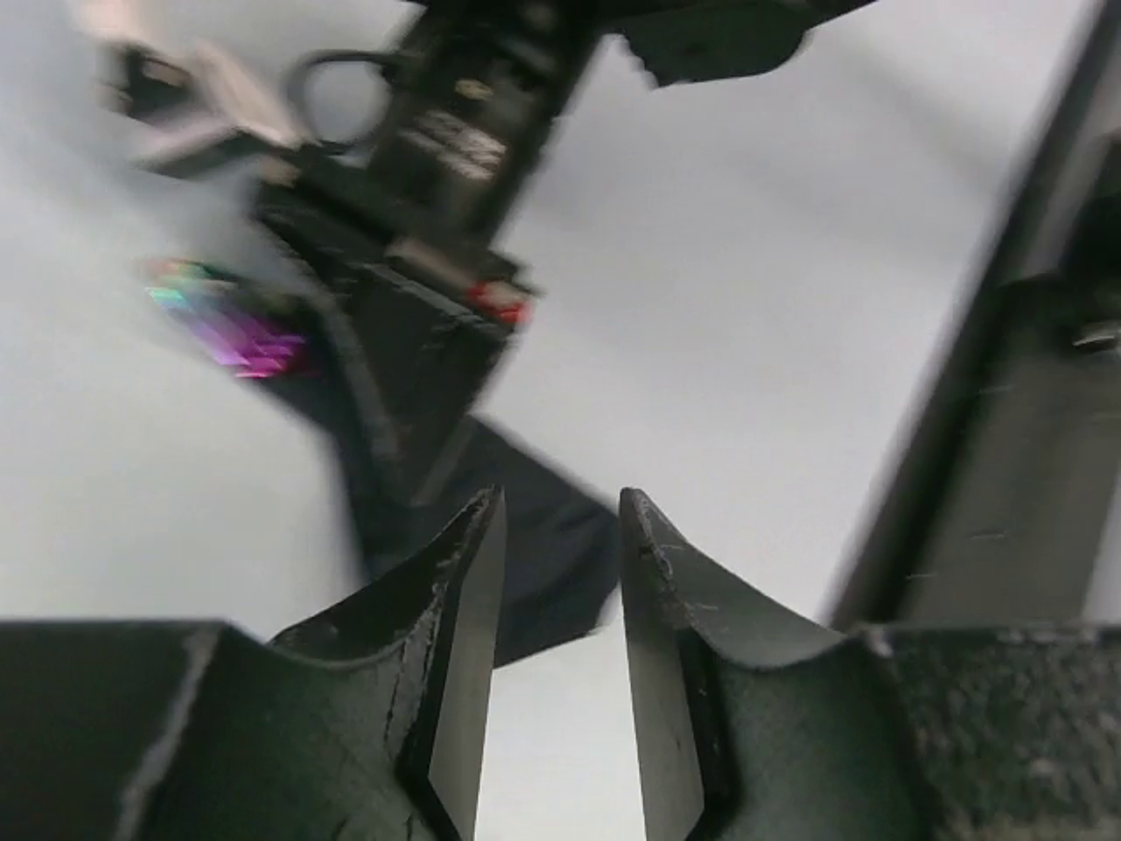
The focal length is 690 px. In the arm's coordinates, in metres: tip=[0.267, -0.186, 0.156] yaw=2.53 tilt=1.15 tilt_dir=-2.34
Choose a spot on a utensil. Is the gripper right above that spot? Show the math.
Utensil: pixel (230, 323)
Going straight down, the gripper lands at: (441, 551)
Gap right in the picture ≈ -0.089 m
Gap up in the picture ≈ 0.089 m
Picture right, in the arm's axes = (cos(yaw), sin(yaw)) = (cos(2.53), sin(2.53)) = (-0.819, 0.574)
Picture up, in the arm's axes = (-sin(yaw), cos(yaw)) = (-0.574, -0.819)
Move = gap right × picture right + gap up × picture up = -0.089 × (-0.819, 0.574) + 0.089 × (-0.574, -0.819) = (0.022, -0.124) m
New position = tip + move = (0.267, -0.186) + (0.022, -0.124) = (0.289, -0.310) m
Distance to move = √(0.022² + (-0.124)²) = 0.126 m
Lined up (within 0.02 m)? 0.126 ≥ 0.02, so no
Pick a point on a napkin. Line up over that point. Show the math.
Napkin: pixel (545, 545)
Going straight down, the gripper lands at: (441, 551)
Gap right in the picture ≈ 0.044 m
Gap up in the picture ≈ 0.003 m
Picture right, in the arm's axes = (cos(yaw), sin(yaw)) = (cos(2.53), sin(2.53)) = (-0.819, 0.574)
Picture up, in the arm's axes = (-sin(yaw), cos(yaw)) = (-0.574, -0.819)
Move = gap right × picture right + gap up × picture up = 0.044 × (-0.819, 0.574) + 0.003 × (-0.574, -0.819) = (-0.038, 0.023) m
New position = tip + move = (0.267, -0.186) + (-0.038, 0.023) = (0.229, -0.163) m
Distance to move = √((-0.038)² + 0.023²) = 0.044 m
Already lined up (within 0.02 m)? 0.044 ≥ 0.02, so no
